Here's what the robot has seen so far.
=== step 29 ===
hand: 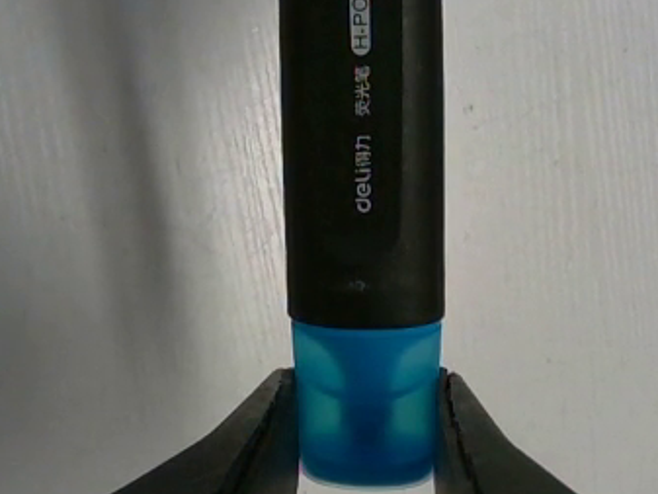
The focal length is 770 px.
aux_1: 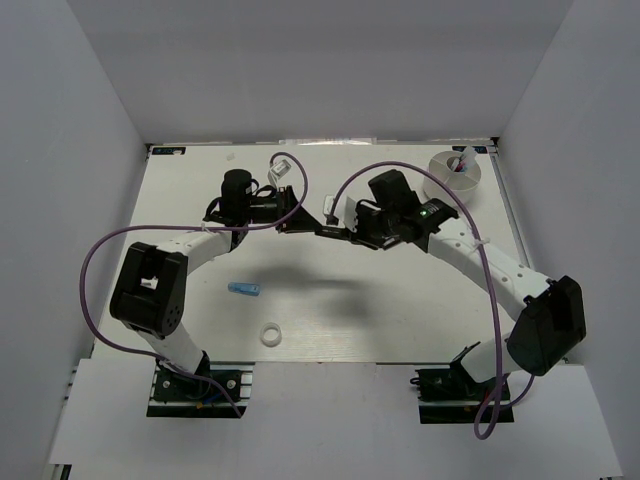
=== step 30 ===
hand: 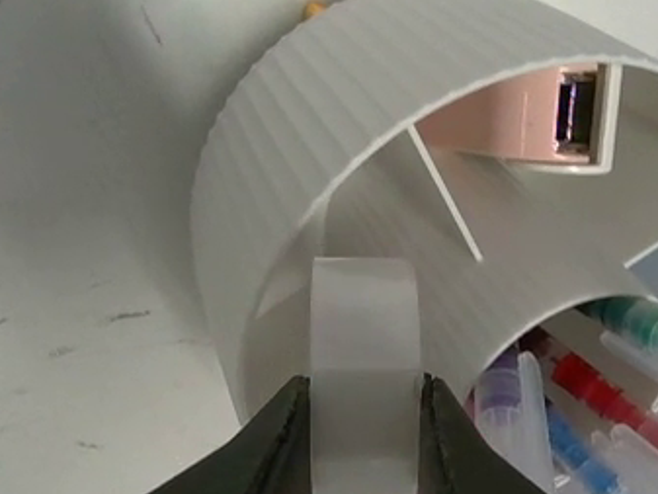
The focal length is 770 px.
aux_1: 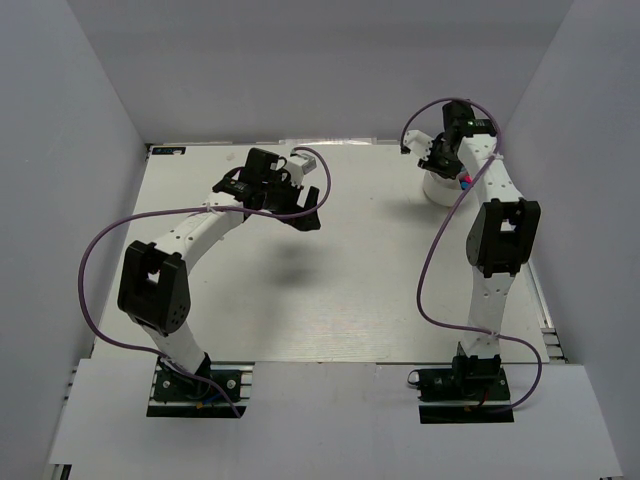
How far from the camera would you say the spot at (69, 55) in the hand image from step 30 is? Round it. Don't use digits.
Twenty-two centimetres.
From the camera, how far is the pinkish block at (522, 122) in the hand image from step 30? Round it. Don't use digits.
Eighteen centimetres.
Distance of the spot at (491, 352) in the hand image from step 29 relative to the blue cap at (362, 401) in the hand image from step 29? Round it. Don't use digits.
Twenty-one centimetres.
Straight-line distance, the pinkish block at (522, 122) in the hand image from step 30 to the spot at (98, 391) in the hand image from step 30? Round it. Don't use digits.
Eighteen centimetres.
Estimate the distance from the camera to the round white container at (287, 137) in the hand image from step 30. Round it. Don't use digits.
Eighteen centimetres.
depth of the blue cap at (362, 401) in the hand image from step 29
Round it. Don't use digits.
Thirteen centimetres.
